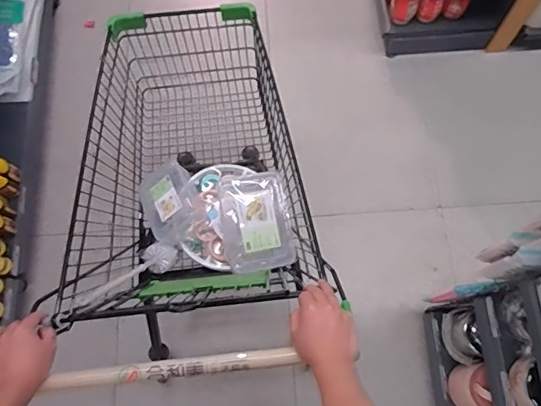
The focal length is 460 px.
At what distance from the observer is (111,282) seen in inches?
40.55

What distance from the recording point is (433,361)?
58.16 inches

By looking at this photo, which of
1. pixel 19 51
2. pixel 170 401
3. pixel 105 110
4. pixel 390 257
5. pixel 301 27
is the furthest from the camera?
pixel 301 27

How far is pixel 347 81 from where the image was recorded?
207.5 centimetres

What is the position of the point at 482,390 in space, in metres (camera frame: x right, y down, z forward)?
(0.571, 0.505, 1.207)

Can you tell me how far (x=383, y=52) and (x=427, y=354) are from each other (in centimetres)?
129.9

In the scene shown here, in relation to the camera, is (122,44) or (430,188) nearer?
(122,44)

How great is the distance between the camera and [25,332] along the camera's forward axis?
68.3 centimetres

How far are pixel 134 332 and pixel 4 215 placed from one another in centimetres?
61.0

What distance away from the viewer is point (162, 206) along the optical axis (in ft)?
3.903

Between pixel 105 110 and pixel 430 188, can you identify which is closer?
pixel 105 110

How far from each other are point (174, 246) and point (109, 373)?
1.892ft

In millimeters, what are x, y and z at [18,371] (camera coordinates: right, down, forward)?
(-346, 232, 628)

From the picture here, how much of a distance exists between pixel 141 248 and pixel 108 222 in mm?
198

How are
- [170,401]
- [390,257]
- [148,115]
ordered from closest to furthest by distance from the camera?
[148,115] → [170,401] → [390,257]

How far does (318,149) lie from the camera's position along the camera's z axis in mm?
1973

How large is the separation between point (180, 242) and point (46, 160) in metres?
0.992

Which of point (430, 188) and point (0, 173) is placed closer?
point (0, 173)

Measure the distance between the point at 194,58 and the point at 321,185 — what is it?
79.8 cm

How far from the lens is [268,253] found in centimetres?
115.2

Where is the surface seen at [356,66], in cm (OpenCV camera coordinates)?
(38.8, -61.4, 209.0)

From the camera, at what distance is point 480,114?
6.155ft

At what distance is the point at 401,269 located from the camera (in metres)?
1.671
